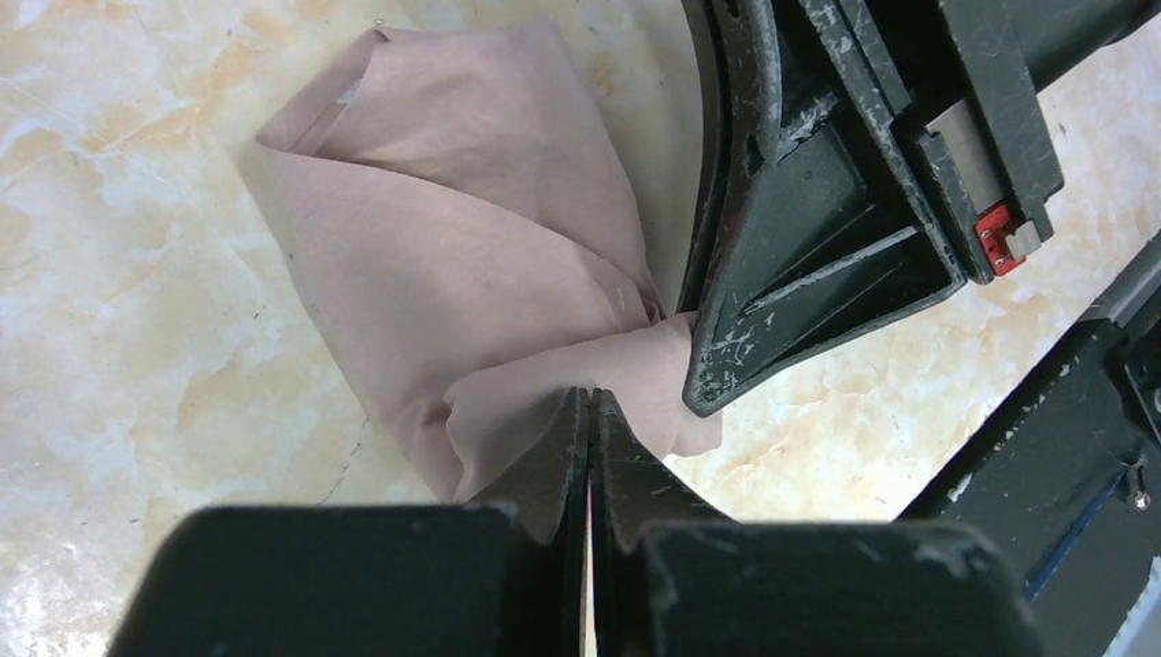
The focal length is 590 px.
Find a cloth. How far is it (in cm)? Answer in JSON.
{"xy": [453, 219], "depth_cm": 16.3}
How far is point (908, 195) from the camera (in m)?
0.14
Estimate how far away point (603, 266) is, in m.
0.18
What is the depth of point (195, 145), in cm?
15.4
